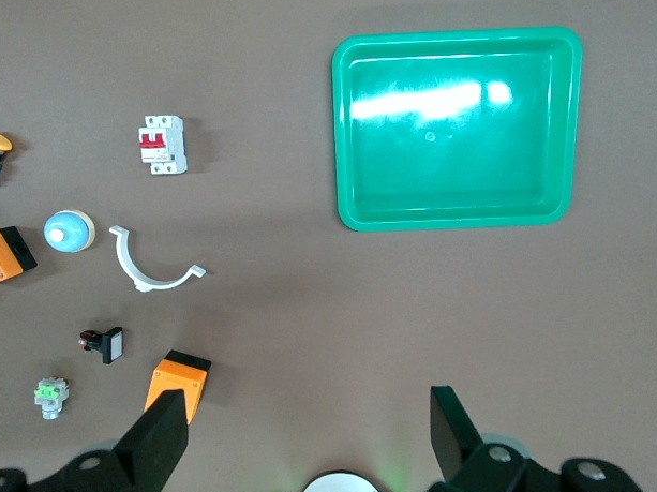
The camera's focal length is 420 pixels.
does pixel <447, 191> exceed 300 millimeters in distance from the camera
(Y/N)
Y
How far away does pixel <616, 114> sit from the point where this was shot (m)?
roughly 0.577 meters
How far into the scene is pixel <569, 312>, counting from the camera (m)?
roughly 0.648 meters
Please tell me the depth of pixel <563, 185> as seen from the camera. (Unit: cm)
roughly 58.0 centimeters
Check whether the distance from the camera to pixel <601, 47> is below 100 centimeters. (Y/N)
Y
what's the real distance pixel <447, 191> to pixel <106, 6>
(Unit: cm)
roughly 54.0 centimeters
